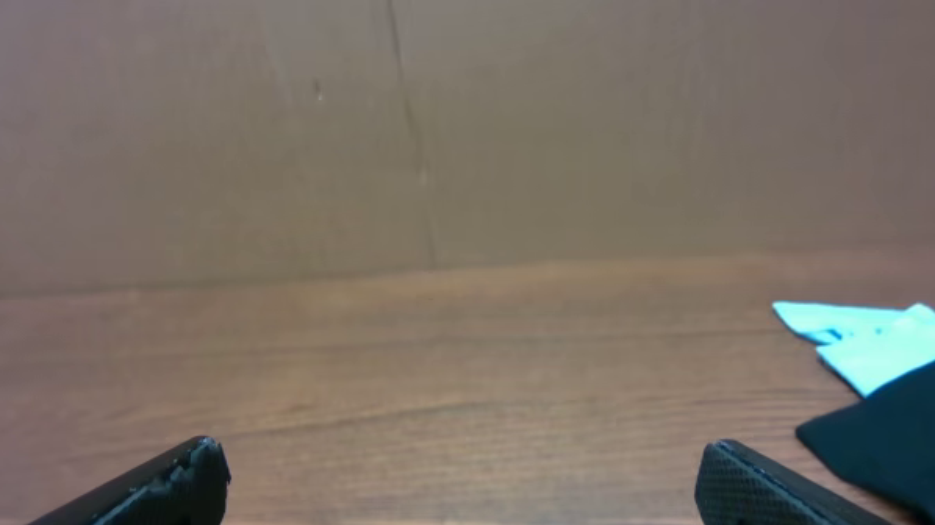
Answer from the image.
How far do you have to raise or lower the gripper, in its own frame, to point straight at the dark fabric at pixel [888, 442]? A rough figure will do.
down by 181 mm
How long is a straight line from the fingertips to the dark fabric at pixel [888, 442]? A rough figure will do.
about 406 mm
